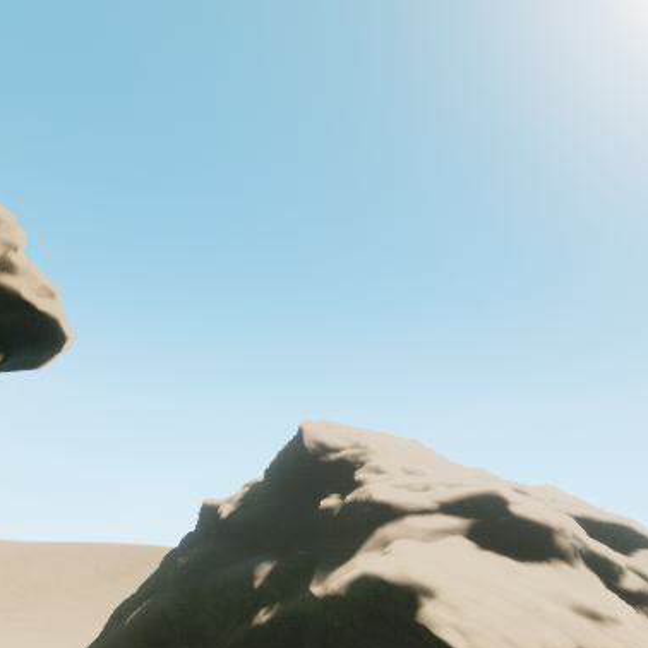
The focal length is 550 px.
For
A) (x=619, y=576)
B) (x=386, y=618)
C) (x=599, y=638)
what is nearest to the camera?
(x=599, y=638)

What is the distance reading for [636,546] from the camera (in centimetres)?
3800

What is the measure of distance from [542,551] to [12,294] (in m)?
32.0

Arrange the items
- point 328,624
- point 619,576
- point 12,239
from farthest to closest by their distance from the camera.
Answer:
point 619,576, point 328,624, point 12,239

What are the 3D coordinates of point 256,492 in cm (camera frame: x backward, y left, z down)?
(-5201, 661, 1623)

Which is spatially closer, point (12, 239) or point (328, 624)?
point (12, 239)

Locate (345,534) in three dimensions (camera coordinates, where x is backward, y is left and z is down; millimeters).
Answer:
(-37873, -1373, 14569)

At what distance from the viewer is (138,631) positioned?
128 feet

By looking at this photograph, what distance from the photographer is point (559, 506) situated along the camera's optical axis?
3722cm

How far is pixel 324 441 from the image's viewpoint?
162 ft

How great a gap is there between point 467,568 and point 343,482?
16933 mm

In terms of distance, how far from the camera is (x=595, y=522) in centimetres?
3759

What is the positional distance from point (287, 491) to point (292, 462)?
325cm

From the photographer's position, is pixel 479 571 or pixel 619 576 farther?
pixel 619 576

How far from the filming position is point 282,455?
51.2m

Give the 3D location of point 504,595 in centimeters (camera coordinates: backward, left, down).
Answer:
(-2724, -878, 1336)

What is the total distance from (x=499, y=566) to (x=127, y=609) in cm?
3352

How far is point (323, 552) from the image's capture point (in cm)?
3679

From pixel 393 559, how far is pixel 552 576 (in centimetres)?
843

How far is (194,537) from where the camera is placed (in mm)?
52672

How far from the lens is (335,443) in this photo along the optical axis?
161ft

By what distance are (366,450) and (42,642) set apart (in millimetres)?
59012
